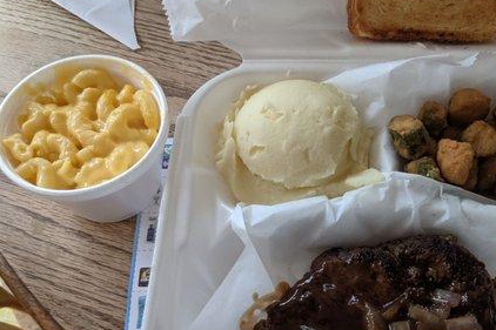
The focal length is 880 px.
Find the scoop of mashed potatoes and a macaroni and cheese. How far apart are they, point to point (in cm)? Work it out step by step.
Scoop of mashed potatoes: pixel (294, 143), depth ~ 48.4 cm
Macaroni and cheese: pixel (82, 130), depth ~ 46.8 cm
Difference across the image ~ 11.2 cm
Depth difference = 48.4 - 46.8 = 1.6 cm
Total distance = sqrt(difference across the image**2 + depth difference**2) = sqrt(11.2**2 + 1.6**2) = 11.3 cm
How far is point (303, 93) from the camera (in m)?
0.494
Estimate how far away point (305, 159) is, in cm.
48.5
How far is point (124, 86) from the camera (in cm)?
49.7
